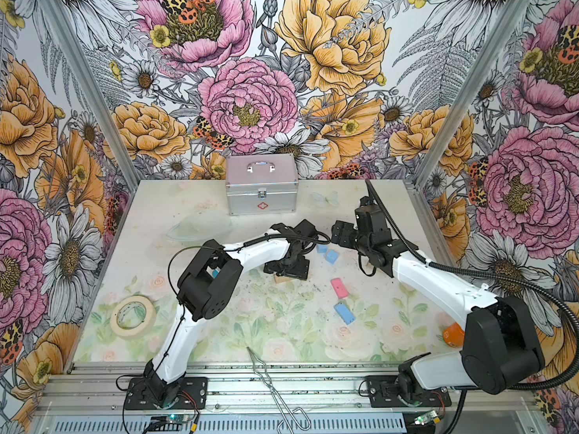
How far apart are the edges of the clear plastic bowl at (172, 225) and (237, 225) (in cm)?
23.6
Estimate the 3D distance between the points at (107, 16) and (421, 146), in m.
1.12
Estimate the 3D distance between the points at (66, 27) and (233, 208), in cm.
70.2
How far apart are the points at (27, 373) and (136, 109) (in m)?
0.80
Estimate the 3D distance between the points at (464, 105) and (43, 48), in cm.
123.5
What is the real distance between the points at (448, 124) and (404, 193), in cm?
30.0
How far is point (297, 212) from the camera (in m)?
1.14
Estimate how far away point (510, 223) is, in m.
0.83
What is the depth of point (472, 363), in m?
0.47
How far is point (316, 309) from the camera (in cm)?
89.8
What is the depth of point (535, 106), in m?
0.75
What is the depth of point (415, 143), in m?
1.15
